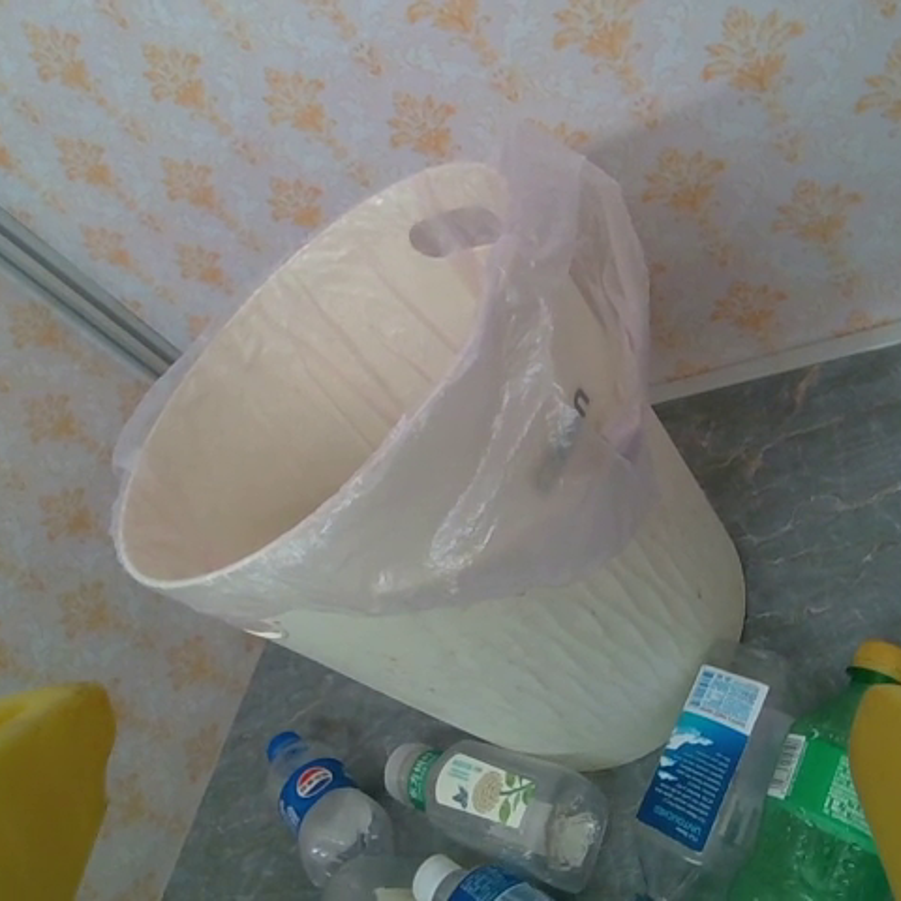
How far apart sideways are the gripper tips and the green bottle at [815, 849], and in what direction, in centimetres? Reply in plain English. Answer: The lateral shift required before the jaws line up with the green bottle at [815, 849] is 14.8 centimetres to the right.
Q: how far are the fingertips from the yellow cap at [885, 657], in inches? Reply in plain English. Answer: Measured from the fingertips, the yellow cap at [885, 657] is 13.4 inches away.
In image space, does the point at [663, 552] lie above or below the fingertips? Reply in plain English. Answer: In the 2D image, the point at [663, 552] is above the fingertips.
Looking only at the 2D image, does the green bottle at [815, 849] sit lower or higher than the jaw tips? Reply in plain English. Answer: In the 2D image, the green bottle at [815, 849] appears lower than the jaw tips.
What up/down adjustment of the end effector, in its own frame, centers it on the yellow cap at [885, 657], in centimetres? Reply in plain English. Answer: In the tool frame, the vertical correction needed to align with the yellow cap at [885, 657] is 18.0 centimetres down.
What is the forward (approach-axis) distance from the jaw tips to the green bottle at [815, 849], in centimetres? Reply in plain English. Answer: The along-axis distance from the fingertips to the green bottle at [815, 849] works out to 14.3 centimetres.
